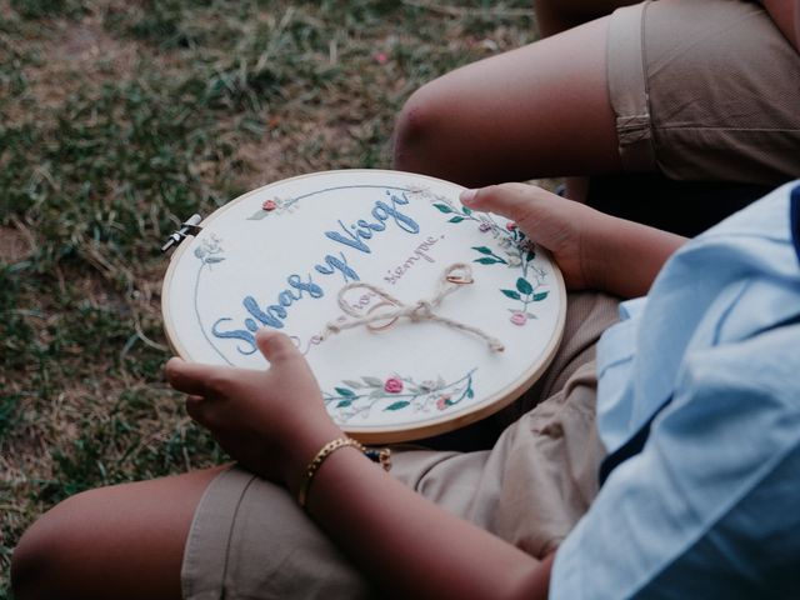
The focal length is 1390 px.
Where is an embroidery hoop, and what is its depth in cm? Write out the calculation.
Position in the image: (371, 356)
Opposite edges: (173, 255), (559, 338)
Apparent size = √((559 - 173)² + (338 - 255)²) = 395 px
True size ≈ 21.5 cm
Depth = focal length · true size / apparent size = 1390 · 21.5 / 395 = 75.7 cm
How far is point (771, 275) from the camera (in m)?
0.586
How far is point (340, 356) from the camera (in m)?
0.724
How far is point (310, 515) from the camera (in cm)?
67.5
